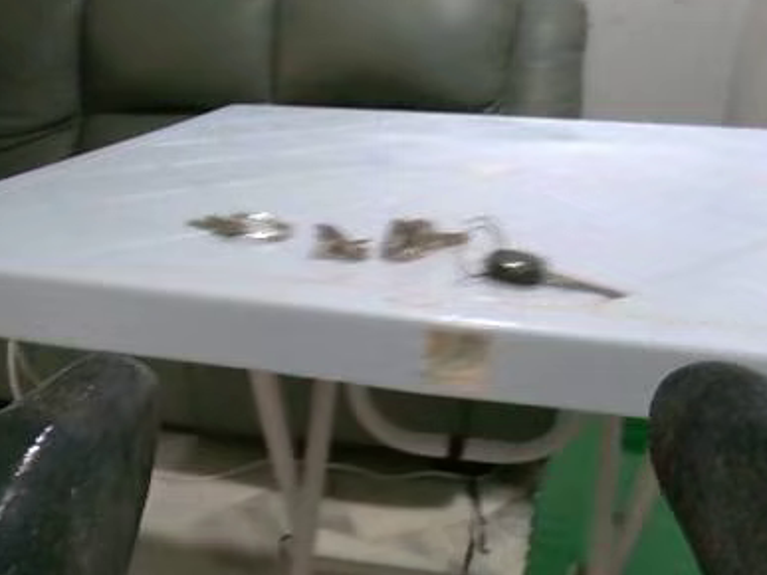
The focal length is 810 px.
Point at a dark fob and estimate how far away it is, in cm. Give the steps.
Pixel: (522, 268)
Endpoints: (485, 263), (546, 271)
Size in pixels = √((546 - 485)² + (271 - 263)²) = 62 px
Actual size ≈ 3.4 cm
Depth = focal length × actual size / size in pixels = 810 × 3.4 / 62 = 44.4 cm
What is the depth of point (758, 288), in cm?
44.9
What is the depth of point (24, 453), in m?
0.071
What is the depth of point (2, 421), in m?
0.076
